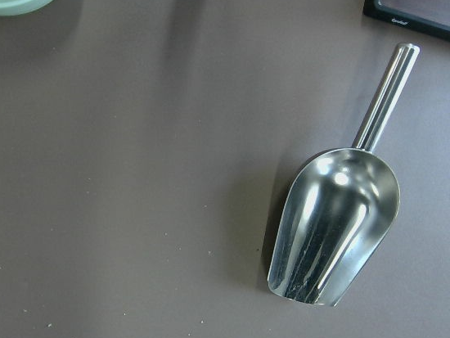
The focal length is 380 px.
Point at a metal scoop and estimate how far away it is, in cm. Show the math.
Location: (341, 205)
Edges: (320, 153), (398, 203)
Span in pixels = √((398 − 320)² + (203 − 153)²) = 93 px
Actual span ≈ 8.0 cm
Depth = focal length × actual span ÷ span in pixels = 380 × 8.0 ÷ 93 = 32.7 cm
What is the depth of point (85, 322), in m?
0.333
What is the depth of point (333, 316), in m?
0.364
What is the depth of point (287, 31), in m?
0.352
